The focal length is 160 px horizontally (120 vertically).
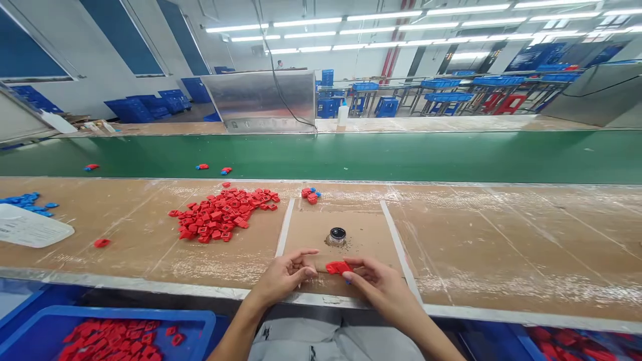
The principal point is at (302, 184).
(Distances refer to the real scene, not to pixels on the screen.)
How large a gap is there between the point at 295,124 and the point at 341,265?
996 mm

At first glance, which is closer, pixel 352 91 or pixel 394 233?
pixel 394 233

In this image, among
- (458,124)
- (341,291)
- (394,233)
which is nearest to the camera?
(341,291)

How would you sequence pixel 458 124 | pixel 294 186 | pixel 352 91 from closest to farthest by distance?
pixel 294 186
pixel 458 124
pixel 352 91

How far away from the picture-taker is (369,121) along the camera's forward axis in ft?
4.005

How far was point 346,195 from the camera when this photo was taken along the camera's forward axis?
1.669 feet

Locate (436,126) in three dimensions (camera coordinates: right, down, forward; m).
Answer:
(0.882, -0.504, 1.055)

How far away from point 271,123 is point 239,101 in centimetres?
23.2

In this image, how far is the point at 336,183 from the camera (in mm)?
571

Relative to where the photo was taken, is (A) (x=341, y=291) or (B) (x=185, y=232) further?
(B) (x=185, y=232)

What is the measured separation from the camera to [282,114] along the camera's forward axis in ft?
3.136

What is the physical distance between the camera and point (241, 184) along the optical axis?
0.596 metres

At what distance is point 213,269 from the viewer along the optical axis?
344 mm

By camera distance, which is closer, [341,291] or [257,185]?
[341,291]

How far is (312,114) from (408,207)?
835 millimetres

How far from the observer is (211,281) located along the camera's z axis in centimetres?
32.5

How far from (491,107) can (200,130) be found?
20.341ft

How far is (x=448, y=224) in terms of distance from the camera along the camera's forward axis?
0.414m

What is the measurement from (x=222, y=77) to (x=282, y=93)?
12.87 inches

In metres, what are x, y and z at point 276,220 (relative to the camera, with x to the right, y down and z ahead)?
(-0.074, 0.135, 0.441)

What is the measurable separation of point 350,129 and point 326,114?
2889 millimetres

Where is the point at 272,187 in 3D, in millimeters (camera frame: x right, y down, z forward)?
(-106, 19, 560)

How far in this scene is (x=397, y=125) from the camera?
1.075 metres
